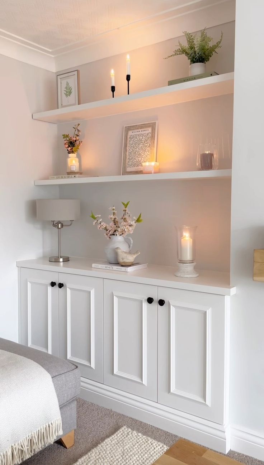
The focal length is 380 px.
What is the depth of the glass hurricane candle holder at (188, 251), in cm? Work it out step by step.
Endpoints: (186, 226), (186, 277)
True span ≈ 30.2 cm
Span in pixels = 277 − 226 = 51 px
Depth = focal length × true span / span in pixels = 380 × 30.2 / 51 = 225.0 cm
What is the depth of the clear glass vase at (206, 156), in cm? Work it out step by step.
Endpoints: (207, 143), (207, 170)
True span ≈ 15.6 cm
Span in pixels = 170 − 143 = 27 px
Depth = focal length × true span / span in pixels = 380 × 15.6 / 27 = 219.6 cm
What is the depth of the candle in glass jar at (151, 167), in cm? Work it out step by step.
Endpoints: (142, 167), (159, 167)
True span ≈ 11.2 cm
Span in pixels = 159 − 142 = 17 px
Depth = focal length × true span / span in pixels = 380 × 11.2 / 17 = 250.4 cm
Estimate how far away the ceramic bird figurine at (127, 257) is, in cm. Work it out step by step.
Endpoints: (116, 252), (140, 253)
True span ≈ 15.4 cm
Span in pixels = √((140 − 116)² + (253 − 252)²) = 24 px
Depth = focal length × true span / span in pixels = 380 × 15.4 / 24 = 243.8 cm
